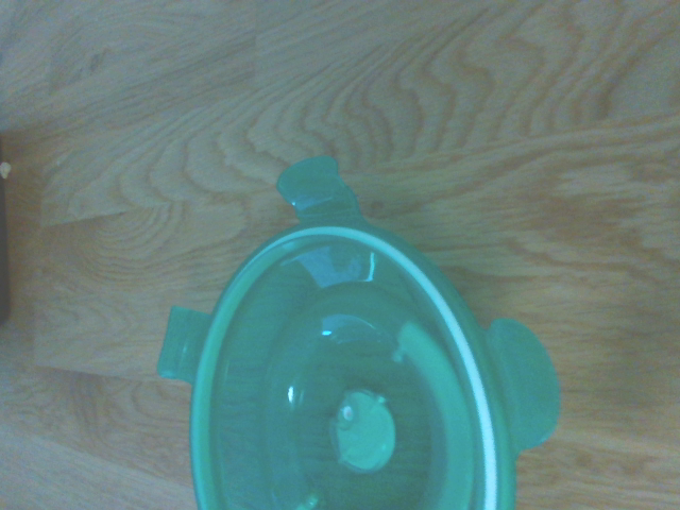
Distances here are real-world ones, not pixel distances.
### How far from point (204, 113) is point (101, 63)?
around 4.8 in

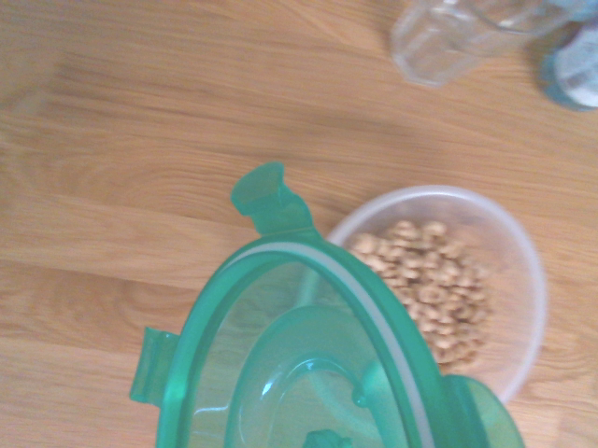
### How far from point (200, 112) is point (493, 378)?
around 11.2 in

